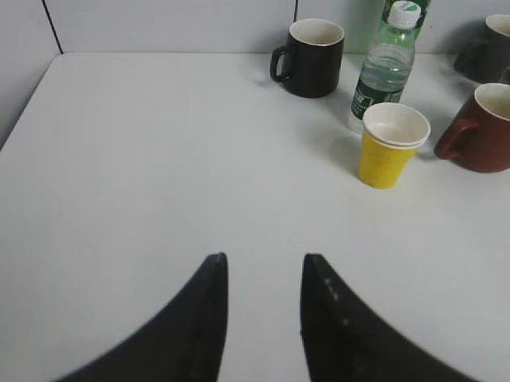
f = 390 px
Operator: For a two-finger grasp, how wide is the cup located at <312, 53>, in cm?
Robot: ~10.2 centimeters.
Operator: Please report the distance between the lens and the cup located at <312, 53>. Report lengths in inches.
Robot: ~21.6 inches.
